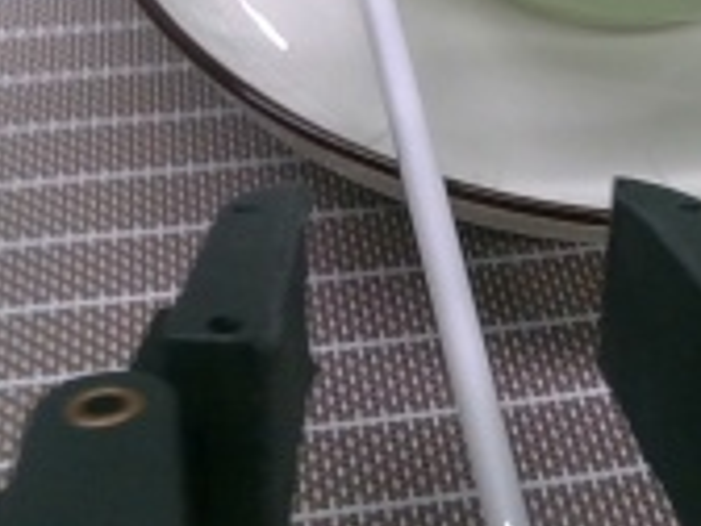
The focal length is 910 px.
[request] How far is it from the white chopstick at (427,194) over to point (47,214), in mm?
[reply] Approximately 74 mm.
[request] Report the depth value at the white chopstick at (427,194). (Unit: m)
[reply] It's 0.114 m away.
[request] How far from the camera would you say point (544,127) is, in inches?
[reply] It's 6.3 in away.
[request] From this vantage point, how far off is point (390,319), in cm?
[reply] The depth is 14.6 cm.
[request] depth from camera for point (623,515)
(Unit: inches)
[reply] Around 5.1 in.
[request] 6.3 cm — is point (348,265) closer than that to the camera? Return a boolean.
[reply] False
